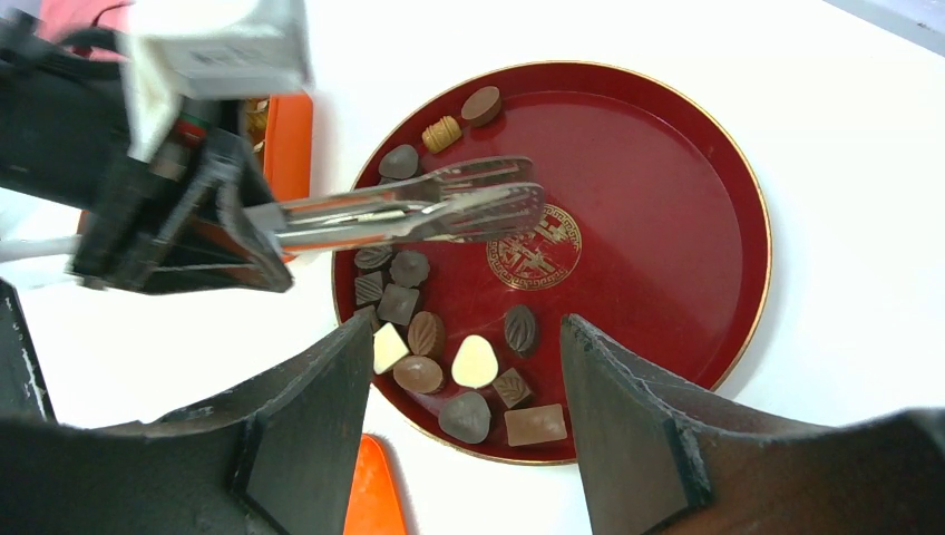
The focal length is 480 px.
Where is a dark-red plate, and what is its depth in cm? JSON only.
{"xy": [644, 256], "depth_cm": 33.3}
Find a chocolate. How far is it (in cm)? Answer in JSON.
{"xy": [464, 412], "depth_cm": 30.9}
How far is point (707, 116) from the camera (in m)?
0.333
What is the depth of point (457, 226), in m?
0.258
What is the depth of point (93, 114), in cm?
17.2
